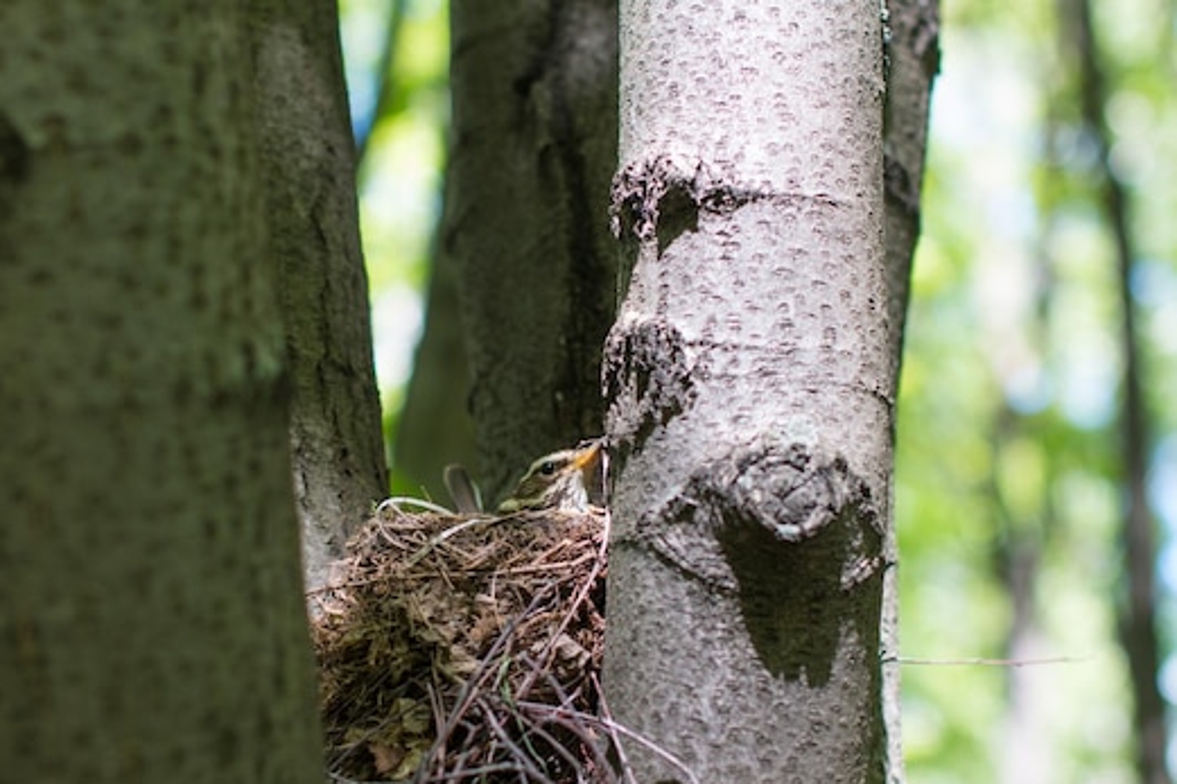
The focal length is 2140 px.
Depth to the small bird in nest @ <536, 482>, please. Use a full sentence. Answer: In camera coordinates, the small bird in nest @ <536, 482> has a depth of 1.40 metres.
